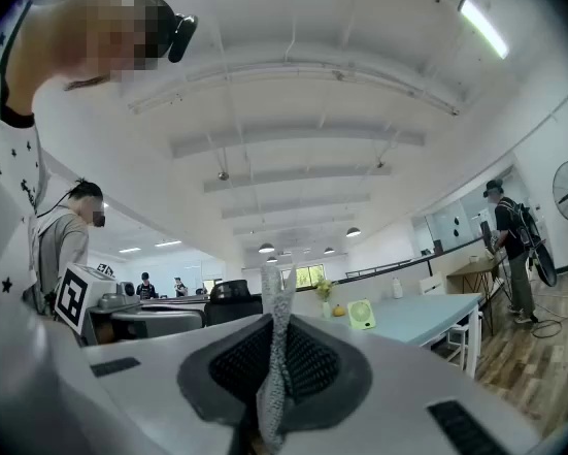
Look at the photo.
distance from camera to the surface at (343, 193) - 5.28 m
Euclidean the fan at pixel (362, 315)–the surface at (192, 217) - 3.79 m
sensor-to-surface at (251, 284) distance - 6.11 m
